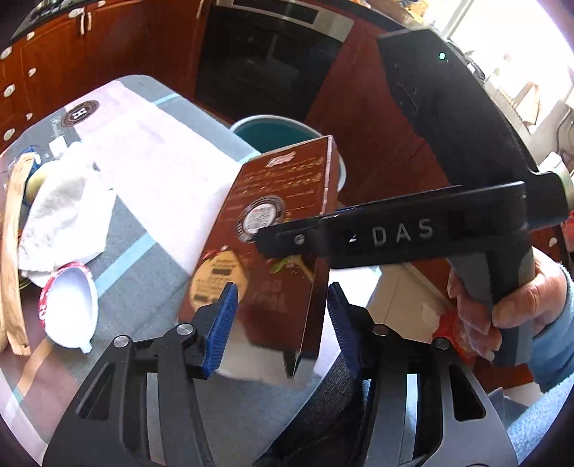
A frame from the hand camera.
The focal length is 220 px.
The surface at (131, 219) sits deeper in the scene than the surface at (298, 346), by 88 millimetres.
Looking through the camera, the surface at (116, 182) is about 193 millimetres away.
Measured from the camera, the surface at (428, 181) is 581 millimetres away.
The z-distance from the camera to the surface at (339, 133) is 664 millimetres.
